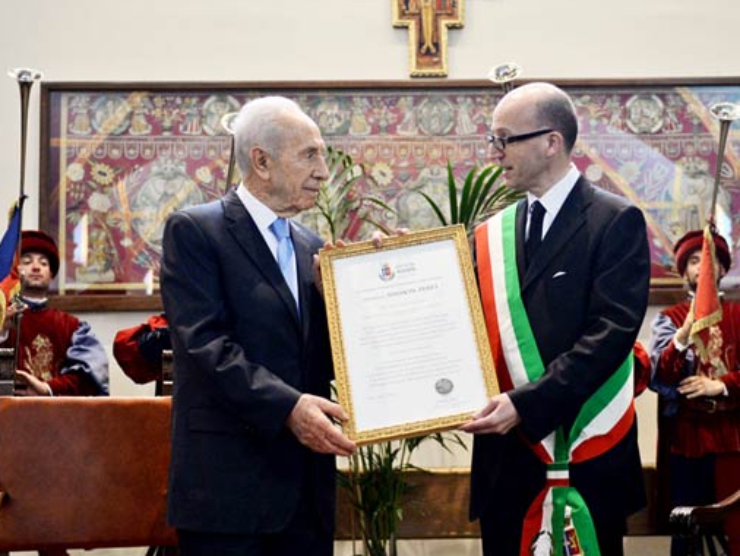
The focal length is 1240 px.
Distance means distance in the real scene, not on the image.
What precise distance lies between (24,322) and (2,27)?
1.52 meters

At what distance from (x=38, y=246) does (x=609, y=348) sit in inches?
120

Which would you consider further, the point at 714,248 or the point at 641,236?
the point at 714,248

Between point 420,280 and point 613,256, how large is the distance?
1.41 ft

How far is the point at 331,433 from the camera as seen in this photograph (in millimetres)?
2502

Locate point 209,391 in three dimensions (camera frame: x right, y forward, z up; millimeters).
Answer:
(-334, 2581, -236)

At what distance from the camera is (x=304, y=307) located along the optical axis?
2.71m

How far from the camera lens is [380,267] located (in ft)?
9.18

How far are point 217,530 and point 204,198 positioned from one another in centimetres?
314

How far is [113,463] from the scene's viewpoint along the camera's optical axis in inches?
128

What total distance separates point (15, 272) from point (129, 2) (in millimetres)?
1601

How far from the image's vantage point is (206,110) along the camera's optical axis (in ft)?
18.2

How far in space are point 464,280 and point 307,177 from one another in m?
0.42

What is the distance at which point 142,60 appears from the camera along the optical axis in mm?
5597

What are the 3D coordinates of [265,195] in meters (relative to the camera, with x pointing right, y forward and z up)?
(-0.23, 2.75, 0.18)

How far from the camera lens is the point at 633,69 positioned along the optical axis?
18.5 feet

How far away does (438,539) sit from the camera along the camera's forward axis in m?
5.09

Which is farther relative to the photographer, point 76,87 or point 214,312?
point 76,87

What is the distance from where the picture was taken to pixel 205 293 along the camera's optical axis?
261 centimetres

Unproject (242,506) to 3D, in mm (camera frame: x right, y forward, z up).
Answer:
(-261, 2525, -467)

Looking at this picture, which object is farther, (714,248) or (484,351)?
(714,248)
